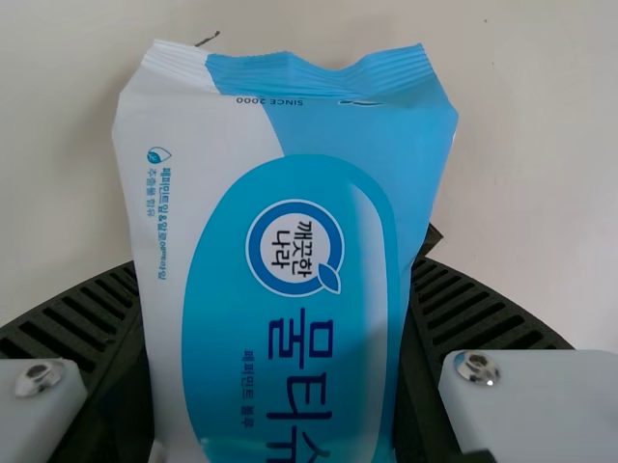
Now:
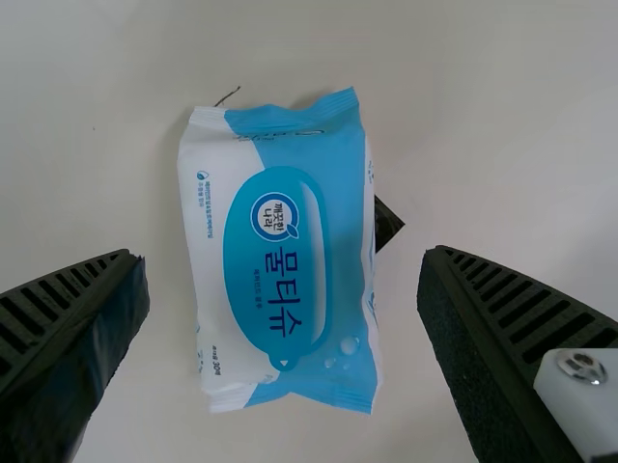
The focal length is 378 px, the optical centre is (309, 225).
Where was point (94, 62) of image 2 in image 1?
out of view
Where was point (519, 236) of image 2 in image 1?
[590, 263]
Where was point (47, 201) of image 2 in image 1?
out of view
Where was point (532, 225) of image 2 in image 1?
[607, 248]
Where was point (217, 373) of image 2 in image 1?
out of view
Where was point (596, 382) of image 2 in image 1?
on the gripper
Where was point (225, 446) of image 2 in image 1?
out of view
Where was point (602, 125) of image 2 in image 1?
out of view
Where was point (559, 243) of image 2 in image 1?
out of view
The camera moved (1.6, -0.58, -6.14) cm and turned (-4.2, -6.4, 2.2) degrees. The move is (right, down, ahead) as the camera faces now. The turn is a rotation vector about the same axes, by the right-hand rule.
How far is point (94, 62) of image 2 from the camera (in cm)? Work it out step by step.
Match in image 1: out of view, so can't triangulate
Depth ≈ 19.8 cm
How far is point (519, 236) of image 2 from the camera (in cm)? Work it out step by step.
Match in image 1: (590, 263)
Lens distortion: small
Without the rotation = (590, 263) rotated by (4.2, 6.4, -2.2) degrees = (661, 225)
Disparity in x = 661 - 519 = 142 px
Pixels from centre = 661 - 309 = 352 px
Depth = (focal length · move right - pixels from centre · move ahead) / disparity = (378 · 1.6 - 352 · (-6.14)) / 142 = (604.8 - (-2161.28)) / 142 = 2766.08 / 142 = 19.5 cm
